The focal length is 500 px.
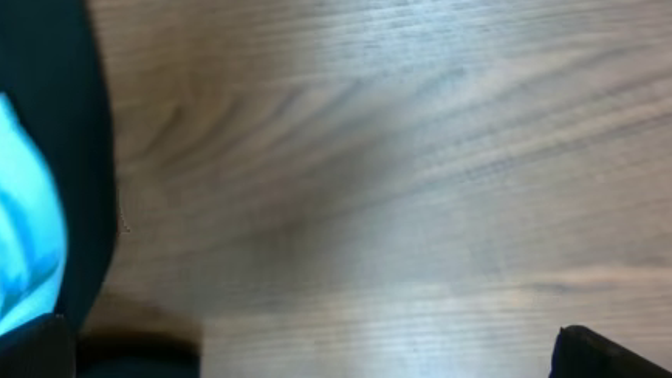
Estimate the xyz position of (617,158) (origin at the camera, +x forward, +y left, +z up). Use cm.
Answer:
(27.3, -15.0, 1.6)

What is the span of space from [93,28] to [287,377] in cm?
22.3

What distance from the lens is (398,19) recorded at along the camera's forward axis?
25.0 centimetres

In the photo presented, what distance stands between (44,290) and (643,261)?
33.2 cm

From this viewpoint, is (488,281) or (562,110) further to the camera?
(488,281)

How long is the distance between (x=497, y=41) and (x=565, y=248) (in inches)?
4.79

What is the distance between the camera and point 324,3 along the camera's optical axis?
247mm

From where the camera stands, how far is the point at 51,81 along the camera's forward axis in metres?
0.238

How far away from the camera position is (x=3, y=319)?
26.8cm

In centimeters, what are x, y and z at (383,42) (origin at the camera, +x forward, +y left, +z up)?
(25.3, -2.4, 7.4)

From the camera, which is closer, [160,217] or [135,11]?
[135,11]

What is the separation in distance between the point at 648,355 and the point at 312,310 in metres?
0.200

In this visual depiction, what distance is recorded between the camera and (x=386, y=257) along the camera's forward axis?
0.936 feet

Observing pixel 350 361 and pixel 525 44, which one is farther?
pixel 350 361

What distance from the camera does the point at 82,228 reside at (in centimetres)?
26.1

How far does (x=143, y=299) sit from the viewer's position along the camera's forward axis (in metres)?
0.288

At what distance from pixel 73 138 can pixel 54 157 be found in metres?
0.013

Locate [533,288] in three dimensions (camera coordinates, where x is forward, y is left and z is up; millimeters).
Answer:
(293, -112, -56)

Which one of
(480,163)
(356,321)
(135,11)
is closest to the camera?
(135,11)

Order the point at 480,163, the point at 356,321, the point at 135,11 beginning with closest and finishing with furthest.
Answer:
the point at 135,11 < the point at 480,163 < the point at 356,321

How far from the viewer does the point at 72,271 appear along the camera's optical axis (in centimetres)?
26.6

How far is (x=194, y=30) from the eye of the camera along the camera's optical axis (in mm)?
249

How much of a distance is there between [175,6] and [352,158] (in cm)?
11.9
